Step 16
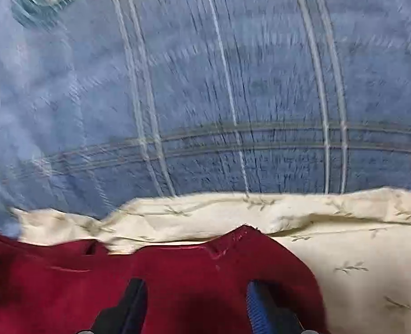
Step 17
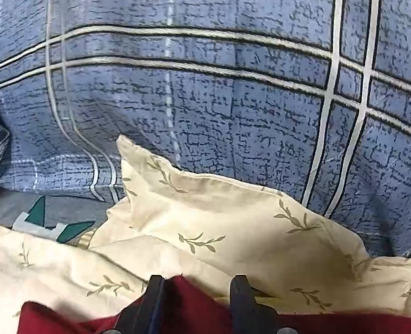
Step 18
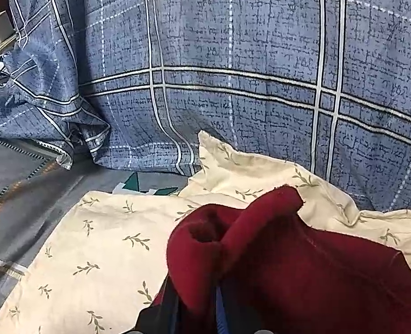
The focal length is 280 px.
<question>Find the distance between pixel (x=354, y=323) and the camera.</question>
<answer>The range from the camera to pixel (x=354, y=323) is 0.11m.</answer>
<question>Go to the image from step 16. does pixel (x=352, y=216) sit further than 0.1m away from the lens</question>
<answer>Yep.</answer>
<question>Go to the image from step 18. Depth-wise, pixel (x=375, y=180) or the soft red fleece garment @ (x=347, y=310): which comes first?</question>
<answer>Looking at pixel (x=375, y=180) and the soft red fleece garment @ (x=347, y=310), the camera sits closer to the soft red fleece garment @ (x=347, y=310).</answer>
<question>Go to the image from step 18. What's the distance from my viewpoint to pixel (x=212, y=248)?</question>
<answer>The distance between the camera and pixel (x=212, y=248) comes out to 0.11m.</answer>
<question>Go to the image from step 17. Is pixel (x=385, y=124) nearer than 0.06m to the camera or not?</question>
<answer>Nope.</answer>
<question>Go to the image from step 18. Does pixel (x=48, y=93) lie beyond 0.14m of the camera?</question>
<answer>Yep.</answer>
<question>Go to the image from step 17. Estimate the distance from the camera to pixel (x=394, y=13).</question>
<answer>The photo places pixel (x=394, y=13) at a depth of 0.09m.</answer>
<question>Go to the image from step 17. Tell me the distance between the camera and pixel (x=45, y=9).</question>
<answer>The z-distance from the camera to pixel (x=45, y=9) is 0.13m.</answer>
